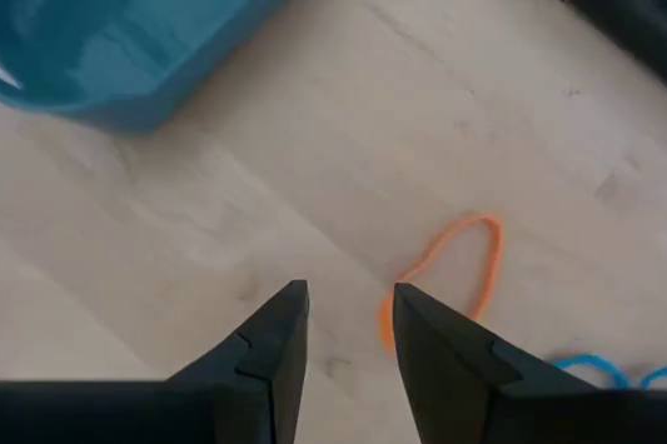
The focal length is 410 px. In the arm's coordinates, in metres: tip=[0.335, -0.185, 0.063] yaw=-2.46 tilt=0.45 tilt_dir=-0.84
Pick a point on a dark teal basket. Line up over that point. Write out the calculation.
Dark teal basket: pixel (104, 60)
Going straight down, the gripper lands at: (343, 284)
Offset right in the image: about -0.108 m
Offset up in the image: about 0.100 m
Image right, in the arm's axes = (cos(yaw), sin(yaw)) = (cos(-2.46), sin(-2.46)) = (-0.777, -0.630)
Image up, in the arm's axes = (-sin(yaw), cos(yaw)) = (0.630, -0.777)
Move = offset right * image right + offset up * image up = -0.108 * (-0.777, -0.630) + 0.100 * (0.630, -0.777) = (0.147, -0.010) m
New position = tip + move = (0.335, -0.185) + (0.147, -0.010) = (0.482, -0.195) m
Length of the move = sqrt(0.147^2 + (-0.010)^2) = 0.147 m
Lined up to begin with (within 0.02 m)? 0.147 >= 0.02, so no
